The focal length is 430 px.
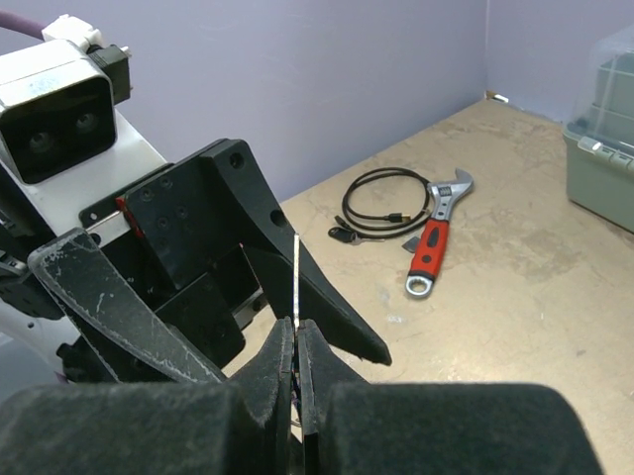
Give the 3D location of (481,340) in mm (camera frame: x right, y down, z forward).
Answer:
(179, 113, 473)

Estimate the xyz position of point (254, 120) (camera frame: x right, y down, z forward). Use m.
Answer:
(-0.101, -0.187, 0.685)

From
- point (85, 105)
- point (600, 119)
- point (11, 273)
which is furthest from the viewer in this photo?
point (600, 119)

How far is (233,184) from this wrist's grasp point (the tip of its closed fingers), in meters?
0.07

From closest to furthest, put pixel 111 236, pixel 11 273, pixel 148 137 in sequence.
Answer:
1. pixel 111 236
2. pixel 11 273
3. pixel 148 137

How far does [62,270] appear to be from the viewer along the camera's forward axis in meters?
0.15

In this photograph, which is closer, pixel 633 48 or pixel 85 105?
pixel 85 105

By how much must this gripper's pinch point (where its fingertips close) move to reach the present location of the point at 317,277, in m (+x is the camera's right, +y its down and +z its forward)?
(0.007, -0.011, 0.041)

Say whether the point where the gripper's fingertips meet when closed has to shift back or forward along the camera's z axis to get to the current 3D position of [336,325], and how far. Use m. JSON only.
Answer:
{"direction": "forward", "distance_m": 0.040}

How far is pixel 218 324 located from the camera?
0.21 meters

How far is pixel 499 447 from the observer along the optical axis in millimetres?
32

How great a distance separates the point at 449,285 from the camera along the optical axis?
21.19 inches

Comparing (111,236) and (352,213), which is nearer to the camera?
(111,236)

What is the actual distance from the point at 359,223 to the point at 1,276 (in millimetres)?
478

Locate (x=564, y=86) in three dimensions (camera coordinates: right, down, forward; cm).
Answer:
(41.4, -25.3, 73.4)

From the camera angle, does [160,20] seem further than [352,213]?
No

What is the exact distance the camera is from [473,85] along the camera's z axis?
34.42 inches

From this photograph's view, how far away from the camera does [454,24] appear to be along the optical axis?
0.78 meters

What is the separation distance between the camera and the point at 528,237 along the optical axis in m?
0.57

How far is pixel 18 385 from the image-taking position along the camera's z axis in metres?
0.57

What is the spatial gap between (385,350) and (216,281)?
91mm

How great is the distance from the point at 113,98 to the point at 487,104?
814 mm

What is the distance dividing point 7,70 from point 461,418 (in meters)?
0.17

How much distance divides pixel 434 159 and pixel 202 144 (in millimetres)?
388

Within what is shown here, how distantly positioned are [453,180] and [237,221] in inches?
21.95

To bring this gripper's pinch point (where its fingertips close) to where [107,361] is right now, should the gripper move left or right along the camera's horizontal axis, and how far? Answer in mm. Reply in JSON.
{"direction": "left", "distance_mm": 73}

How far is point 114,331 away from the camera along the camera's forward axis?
15.1 cm
